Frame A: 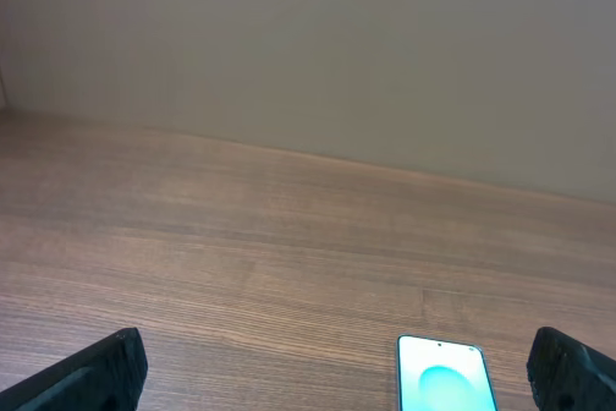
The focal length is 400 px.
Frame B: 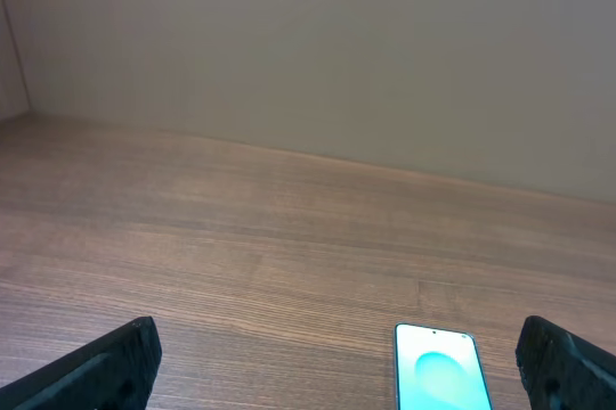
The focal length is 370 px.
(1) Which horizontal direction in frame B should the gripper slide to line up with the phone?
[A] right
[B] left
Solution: [A] right
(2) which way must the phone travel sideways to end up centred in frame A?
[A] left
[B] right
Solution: [A] left
